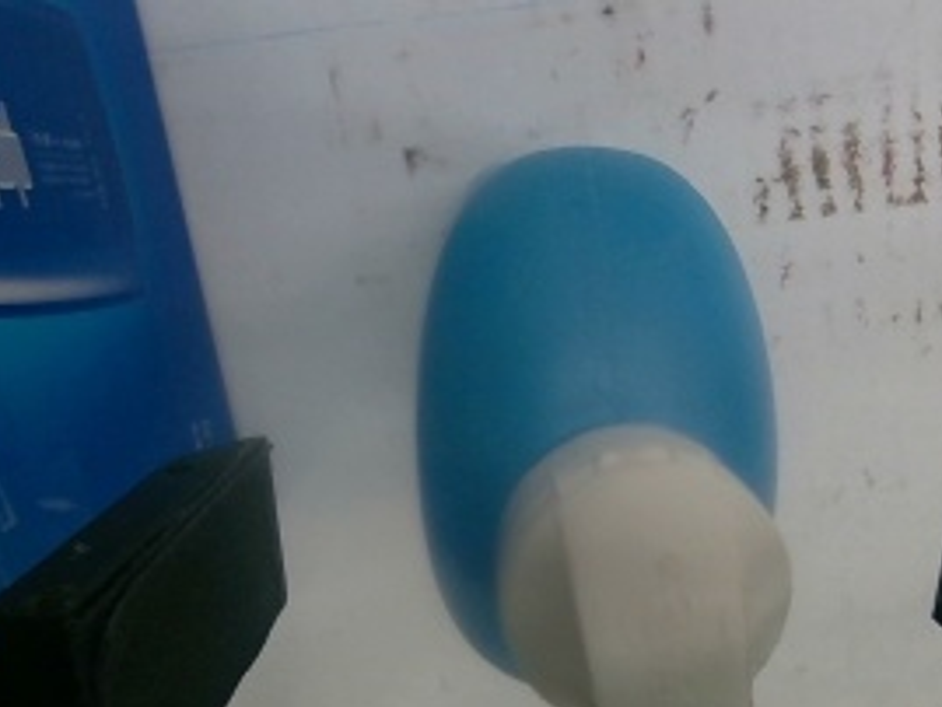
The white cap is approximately 3.4 cm in width.
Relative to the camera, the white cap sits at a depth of 7.9 cm.
